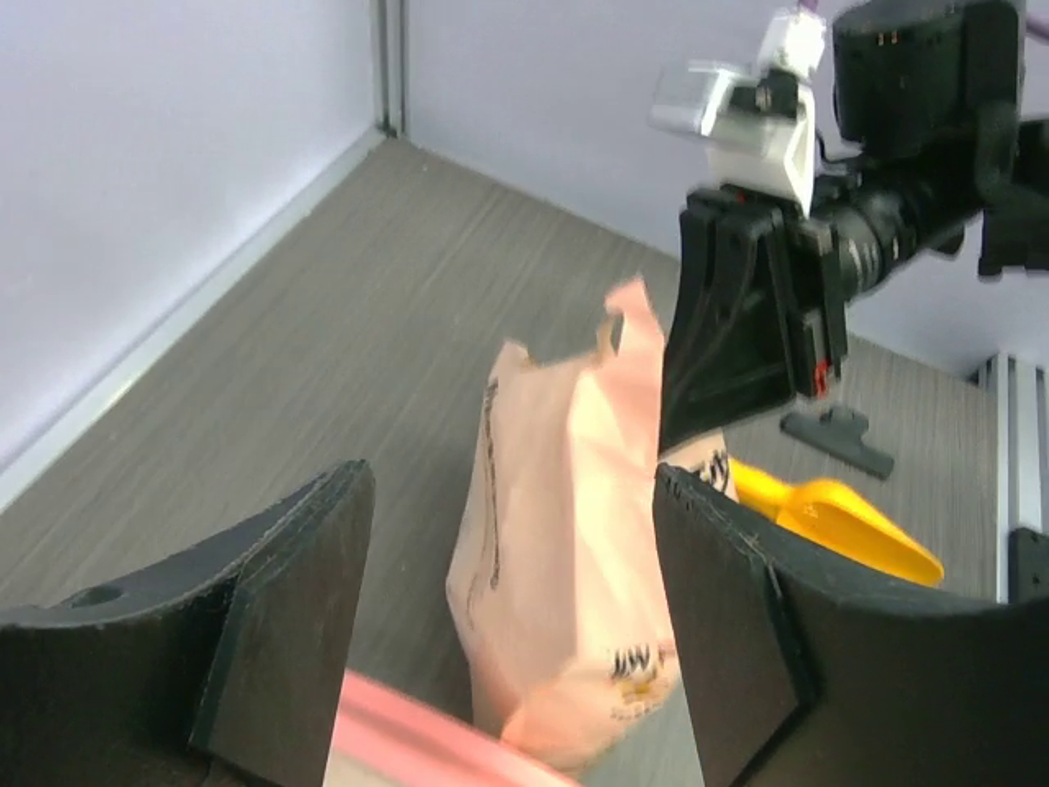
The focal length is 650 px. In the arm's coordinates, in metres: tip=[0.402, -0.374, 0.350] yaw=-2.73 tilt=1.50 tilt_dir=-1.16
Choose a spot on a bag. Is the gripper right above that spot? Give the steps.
Bag: pixel (581, 586)
Going straight down, the gripper lands at: (462, 717)
Error right in the picture: about 0.037 m
Error up in the picture: about 0.012 m
Picture right, in the arm's axes = (cos(yaw), sin(yaw)) = (cos(-2.73), sin(-2.73)) = (-0.916, -0.400)
Picture up, in the arm's axes = (-sin(yaw), cos(yaw)) = (0.400, -0.916)
Move = error right * picture right + error up * picture up = 0.037 * (-0.916, -0.400) + 0.012 * (0.400, -0.916) = (-0.029, -0.026) m
Goal = tip + move = (0.402, -0.374) + (-0.029, -0.026) = (0.373, -0.400) m
Length of the move = sqrt((-0.029)^2 + (-0.026)^2) = 0.039 m
Lined up (within 0.02 m)? 0.039 >= 0.02, so no
